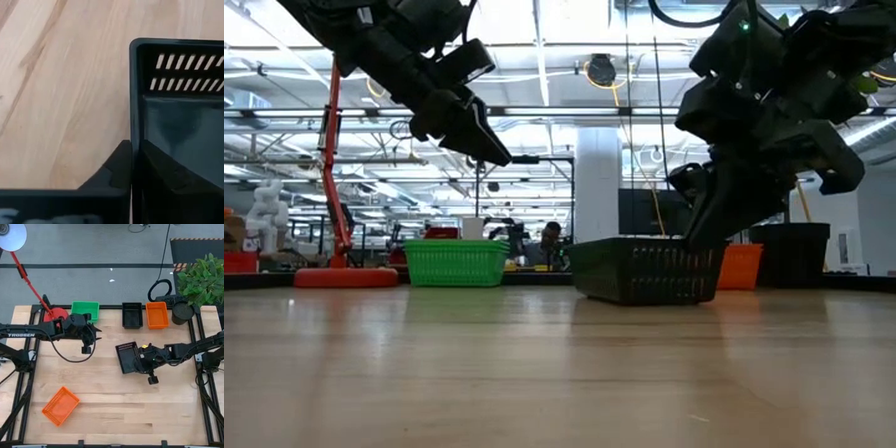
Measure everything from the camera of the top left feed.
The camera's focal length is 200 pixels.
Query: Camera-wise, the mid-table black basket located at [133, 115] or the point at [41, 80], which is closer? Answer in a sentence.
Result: In the comparison between the mid-table black basket located at [133, 115] and the point at [41, 80], the closer to the camera is the mid-table black basket located at [133, 115].
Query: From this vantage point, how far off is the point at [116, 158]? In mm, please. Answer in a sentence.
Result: The point at [116, 158] lies at roughly 80 millimetres from the camera.
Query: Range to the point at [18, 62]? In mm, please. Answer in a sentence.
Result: In this image, the depth of the point at [18, 62] is roughly 176 millimetres.
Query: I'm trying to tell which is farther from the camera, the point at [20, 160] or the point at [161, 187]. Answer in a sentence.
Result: Between the point at [20, 160] and the point at [161, 187], the one lying at greater depth is the point at [20, 160].
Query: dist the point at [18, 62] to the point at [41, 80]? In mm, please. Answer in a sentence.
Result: The distance of the point at [18, 62] from the point at [41, 80] is about 28 millimetres.
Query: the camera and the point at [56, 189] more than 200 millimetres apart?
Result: no
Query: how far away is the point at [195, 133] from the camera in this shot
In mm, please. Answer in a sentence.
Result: Seen from the camera, the point at [195, 133] lies at a depth of 152 millimetres.
